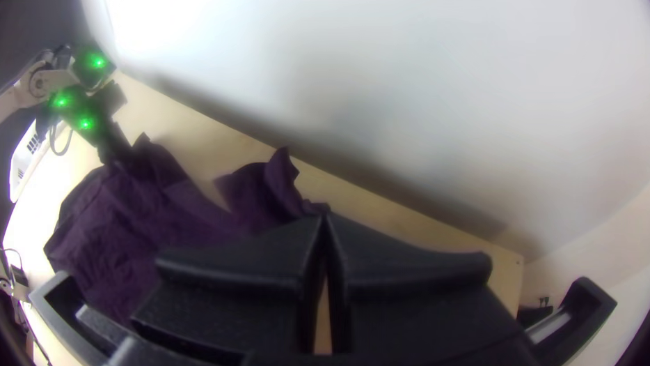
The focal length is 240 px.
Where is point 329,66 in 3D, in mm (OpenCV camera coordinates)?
(7, -189, 358)

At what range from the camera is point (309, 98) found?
1.422 ft

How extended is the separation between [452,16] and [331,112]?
28.1 centimetres

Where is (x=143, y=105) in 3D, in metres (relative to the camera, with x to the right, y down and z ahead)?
(-0.444, -0.173, 0.435)

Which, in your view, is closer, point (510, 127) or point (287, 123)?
point (510, 127)

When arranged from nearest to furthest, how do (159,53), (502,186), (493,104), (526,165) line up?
(493,104) < (526,165) < (502,186) < (159,53)

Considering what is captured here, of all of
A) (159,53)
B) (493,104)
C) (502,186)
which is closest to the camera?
(493,104)

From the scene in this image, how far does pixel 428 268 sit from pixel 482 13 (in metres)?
0.316

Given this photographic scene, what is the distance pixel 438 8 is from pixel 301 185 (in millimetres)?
334

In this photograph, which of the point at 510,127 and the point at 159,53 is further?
the point at 159,53

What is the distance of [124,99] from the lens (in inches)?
17.20

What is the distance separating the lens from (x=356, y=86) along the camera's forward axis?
369mm

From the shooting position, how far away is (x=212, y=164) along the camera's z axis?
15.33 inches

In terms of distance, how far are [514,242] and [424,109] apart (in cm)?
52.2

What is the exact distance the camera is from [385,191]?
566 millimetres

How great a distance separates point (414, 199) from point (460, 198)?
11.3 centimetres

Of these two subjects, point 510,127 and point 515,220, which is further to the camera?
point 515,220

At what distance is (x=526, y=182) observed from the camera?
353 mm

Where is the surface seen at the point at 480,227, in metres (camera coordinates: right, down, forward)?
(0.405, 0.129, 0.526)

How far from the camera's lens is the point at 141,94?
0.451 m

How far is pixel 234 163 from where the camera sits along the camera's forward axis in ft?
1.299

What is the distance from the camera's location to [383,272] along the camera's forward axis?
0.040 metres

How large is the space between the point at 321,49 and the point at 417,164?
11.22 inches
